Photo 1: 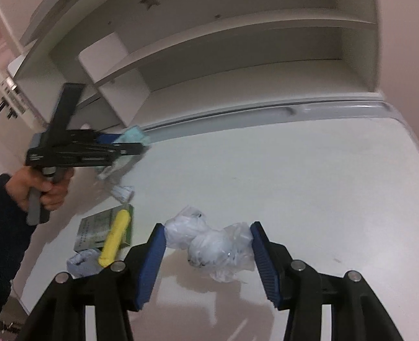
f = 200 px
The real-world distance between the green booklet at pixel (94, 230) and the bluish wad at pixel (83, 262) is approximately 2.0 inches.
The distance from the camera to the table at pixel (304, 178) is 7.0 inches.
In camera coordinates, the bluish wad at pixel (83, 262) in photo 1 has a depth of 6.9 inches.
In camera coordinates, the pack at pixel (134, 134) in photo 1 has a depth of 10.9 inches.
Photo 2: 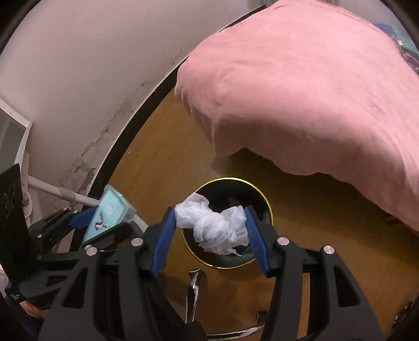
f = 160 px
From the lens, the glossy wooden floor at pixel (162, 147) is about 33.4 inches away.
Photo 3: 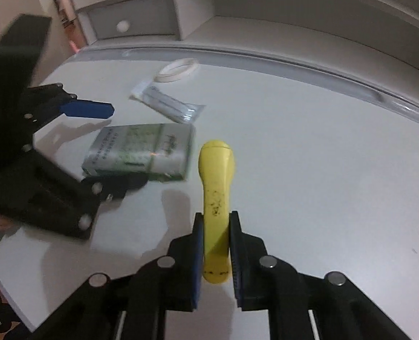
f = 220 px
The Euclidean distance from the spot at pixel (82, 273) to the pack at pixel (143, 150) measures 4.6 inches.
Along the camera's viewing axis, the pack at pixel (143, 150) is 7.2 inches out.
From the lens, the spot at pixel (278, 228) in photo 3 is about 5.9 inches away.
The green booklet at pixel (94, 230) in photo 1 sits 8.5 inches from the camera.
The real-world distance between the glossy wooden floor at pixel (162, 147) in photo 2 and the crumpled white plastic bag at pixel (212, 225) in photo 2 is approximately 31.6 inches.
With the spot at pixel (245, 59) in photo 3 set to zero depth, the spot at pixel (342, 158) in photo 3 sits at -3.9 inches.
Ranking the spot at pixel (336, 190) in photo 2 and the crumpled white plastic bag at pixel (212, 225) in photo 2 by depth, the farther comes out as the spot at pixel (336, 190) in photo 2.
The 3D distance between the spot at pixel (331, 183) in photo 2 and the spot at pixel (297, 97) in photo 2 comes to 19.2 inches.
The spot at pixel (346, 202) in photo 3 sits 6.0 inches from the camera.
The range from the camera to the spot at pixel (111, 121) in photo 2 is 30.5 inches.
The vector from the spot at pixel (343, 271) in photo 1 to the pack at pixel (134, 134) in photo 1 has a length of 11.8 inches.
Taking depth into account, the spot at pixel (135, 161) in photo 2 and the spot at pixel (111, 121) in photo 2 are 11.2 inches apart.
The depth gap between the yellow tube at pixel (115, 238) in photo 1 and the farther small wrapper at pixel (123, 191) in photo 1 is 2.8 inches.
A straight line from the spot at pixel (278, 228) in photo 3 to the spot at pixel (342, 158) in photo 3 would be 3.6 inches long.
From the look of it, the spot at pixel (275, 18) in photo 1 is 7.8 inches from the camera.
